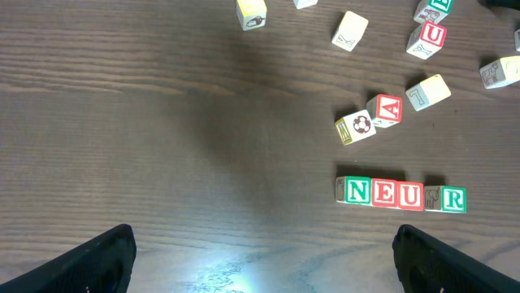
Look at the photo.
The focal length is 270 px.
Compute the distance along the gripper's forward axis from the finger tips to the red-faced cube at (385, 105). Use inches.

The red-faced cube at (385, 105): 8.9 in.

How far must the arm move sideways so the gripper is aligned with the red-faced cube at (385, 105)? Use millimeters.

Estimate: 144 mm to the right.

